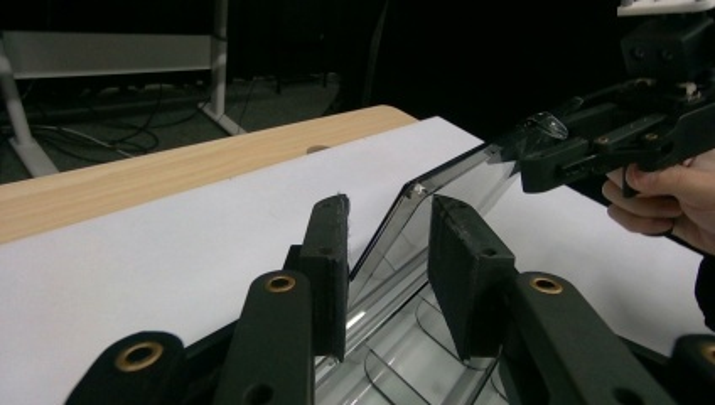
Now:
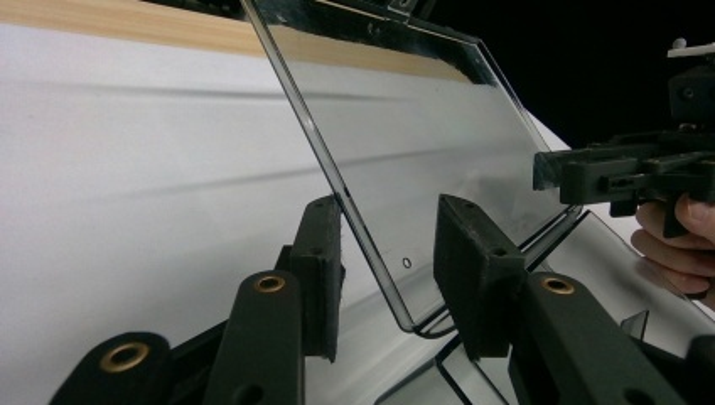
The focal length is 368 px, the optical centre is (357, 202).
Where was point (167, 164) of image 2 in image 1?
[146, 305]
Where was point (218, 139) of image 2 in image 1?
[179, 272]
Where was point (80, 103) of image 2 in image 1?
[82, 280]
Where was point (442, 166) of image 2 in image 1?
hidden
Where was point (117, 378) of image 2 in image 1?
on the gripper
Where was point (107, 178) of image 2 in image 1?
[107, 329]
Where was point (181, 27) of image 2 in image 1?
[147, 173]
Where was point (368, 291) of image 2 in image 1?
hidden
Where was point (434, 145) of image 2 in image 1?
hidden
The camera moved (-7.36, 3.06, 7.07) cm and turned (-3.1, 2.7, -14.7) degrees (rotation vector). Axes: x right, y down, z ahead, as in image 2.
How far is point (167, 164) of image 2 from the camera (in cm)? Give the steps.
Match in image 1: (146, 305)
Lens distortion: small
With the camera's turn undone = (146, 305) rotated by (3.1, -2.7, 14.7) degrees = (107, 227)
Disparity in y = 227 - 164 = 63 px
Pixels from centre = 227 - 202 = 25 px
Depth = (focal length * move down - pixels from centre * move ahead) / disparity = (368 * 3.06 - 25 * 7.07) / 63 = (1126.08 - 176.75) / 63 = 949.33 / 63 = 15.1 cm
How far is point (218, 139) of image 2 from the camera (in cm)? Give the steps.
Match in image 1: (179, 272)
Lens distortion: small
With the camera's turn undone = (179, 272) rotated by (3.1, -2.7, 14.7) degrees = (149, 203)
Disparity in x = 149 - 218 = -69 px
Pixels from centre = 149 - 357 = -208 px
Depth = (focal length * move right - pixels from centre * move ahead) / disparity = (368 * (-7.36) - (-208) * 7.07) / (-69) = (-2708.48 - (-1470.56)) / (-69) = -1237.92 / (-69) = 17.9 cm
